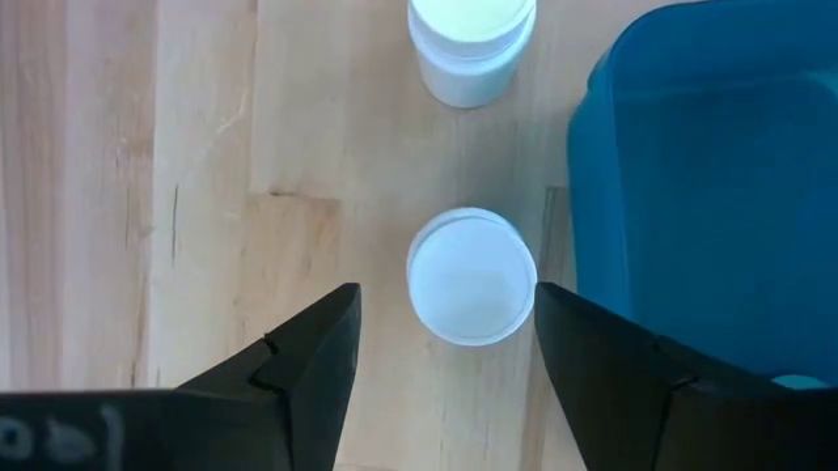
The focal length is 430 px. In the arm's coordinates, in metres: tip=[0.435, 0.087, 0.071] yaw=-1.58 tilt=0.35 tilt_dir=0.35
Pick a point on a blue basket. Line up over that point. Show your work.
Blue basket: at (702, 139)
Where the gripper would land: (460, 301)
Offset right in the picture: about 0.097 m
Offset up in the picture: about 0.056 m
Picture right, in the arm's axes = (cos(yaw), sin(yaw)) = (cos(-1.58), sin(-1.58)) = (-0.009, -1.000)
Picture up, in the arm's axes = (-sin(yaw), cos(yaw)) = (1.000, -0.009)
Move = offset right * picture right + offset up * picture up = 0.097 * (-0.009, -1.000) + 0.056 * (1.000, -0.009) = (0.055, -0.098) m
New position = tip + move = (0.435, 0.087) + (0.055, -0.098) = (0.490, -0.011) m
Length of the move = sqrt(0.055^2 + (-0.098)^2) = 0.112 m
Lined up before moving (within 0.02 m)? 0.112 >= 0.02, so no
